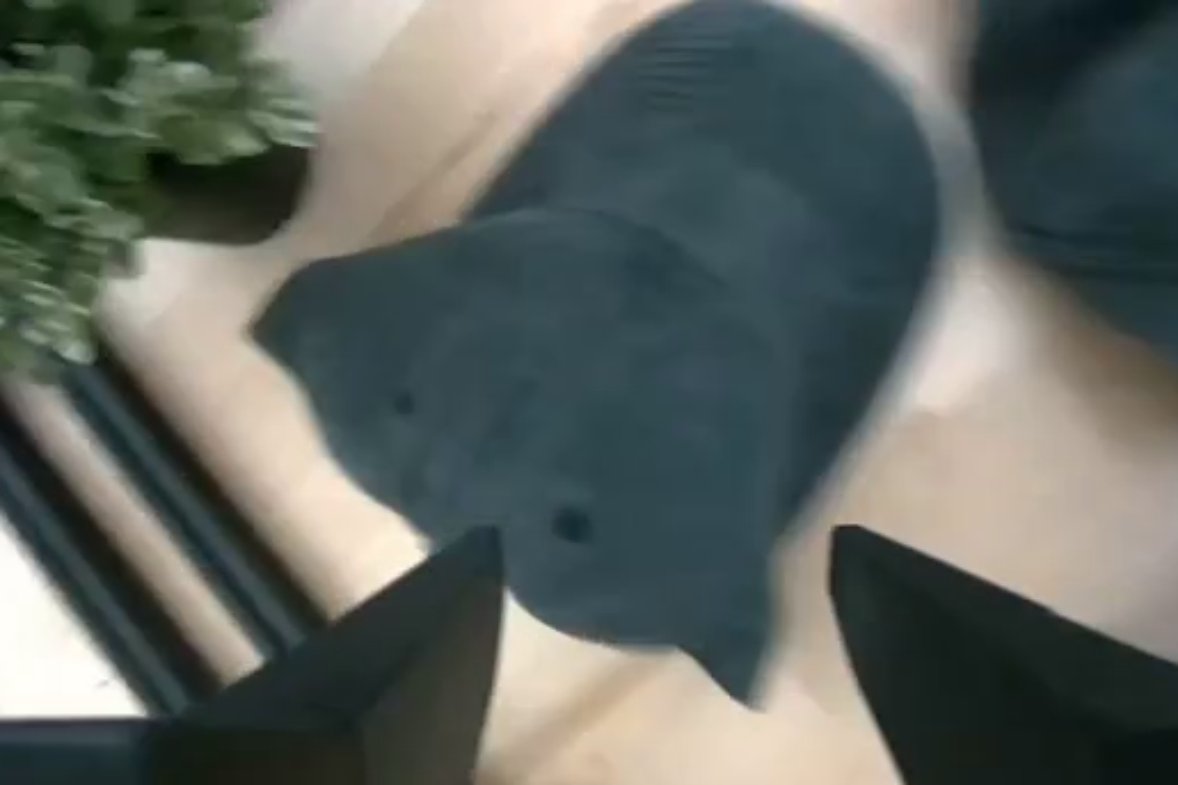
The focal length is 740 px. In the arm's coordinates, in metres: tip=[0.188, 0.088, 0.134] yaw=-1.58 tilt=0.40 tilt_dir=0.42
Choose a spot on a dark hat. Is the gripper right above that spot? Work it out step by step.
Dark hat: pixel (591, 367)
Spot straight below the gripper: (689, 492)
Offset right in the picture ≈ -0.026 m
Offset up in the picture ≈ 0.035 m
Picture right, in the arm's axes = (cos(yaw), sin(yaw)) = (cos(-1.58), sin(-1.58)) = (-0.009, -1.000)
Picture up, in the arm's axes = (-sin(yaw), cos(yaw)) = (1.000, -0.009)
Move = offset right × picture right + offset up × picture up = -0.026 × (-0.009, -1.000) + 0.035 × (1.000, -0.009) = (0.035, 0.026) m
Goal = tip + move = (0.188, 0.088) + (0.035, 0.026) = (0.223, 0.114) m
Distance to move = √(0.035² + 0.026²) = 0.044 m
Lined up (within 0.02 m)? 0.044 ≥ 0.02, so no
